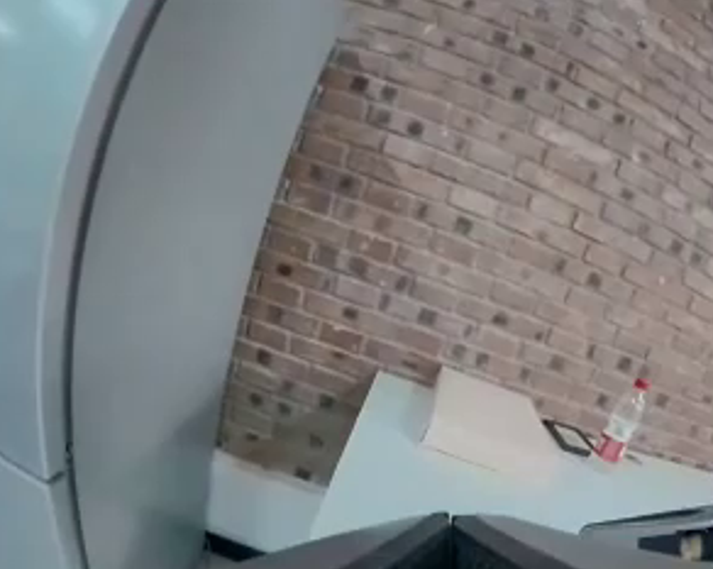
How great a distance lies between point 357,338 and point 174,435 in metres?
0.46

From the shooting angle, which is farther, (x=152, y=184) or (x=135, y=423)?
(x=135, y=423)

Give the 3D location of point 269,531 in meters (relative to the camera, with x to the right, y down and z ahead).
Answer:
(-0.284, 0.708, 0.949)

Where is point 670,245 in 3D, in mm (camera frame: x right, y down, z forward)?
(809, -131, 752)

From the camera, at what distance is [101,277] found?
1.353 ft

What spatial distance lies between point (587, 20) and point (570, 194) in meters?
0.48

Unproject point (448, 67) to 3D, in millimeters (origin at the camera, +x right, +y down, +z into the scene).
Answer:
(197, -527, 815)

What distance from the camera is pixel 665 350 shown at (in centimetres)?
77.3

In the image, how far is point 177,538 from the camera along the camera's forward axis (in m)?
0.76

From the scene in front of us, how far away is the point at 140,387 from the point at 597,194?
102.8 centimetres

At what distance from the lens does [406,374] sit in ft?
2.93

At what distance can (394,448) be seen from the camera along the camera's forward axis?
0.56 metres

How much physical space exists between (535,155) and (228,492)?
1.22 m

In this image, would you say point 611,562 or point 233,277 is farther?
point 233,277

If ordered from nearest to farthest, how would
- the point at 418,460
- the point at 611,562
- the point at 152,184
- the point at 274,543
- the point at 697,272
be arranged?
1. the point at 611,562
2. the point at 152,184
3. the point at 418,460
4. the point at 697,272
5. the point at 274,543

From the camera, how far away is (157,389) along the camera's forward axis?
1.956ft

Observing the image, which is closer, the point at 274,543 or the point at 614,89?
the point at 614,89

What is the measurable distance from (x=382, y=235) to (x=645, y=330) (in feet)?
2.44

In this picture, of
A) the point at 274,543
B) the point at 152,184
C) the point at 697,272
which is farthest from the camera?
the point at 274,543

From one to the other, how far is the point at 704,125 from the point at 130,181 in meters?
1.26

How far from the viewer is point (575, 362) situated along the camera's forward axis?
2.692 ft

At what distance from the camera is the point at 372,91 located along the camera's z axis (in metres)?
0.85

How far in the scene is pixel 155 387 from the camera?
1.929ft
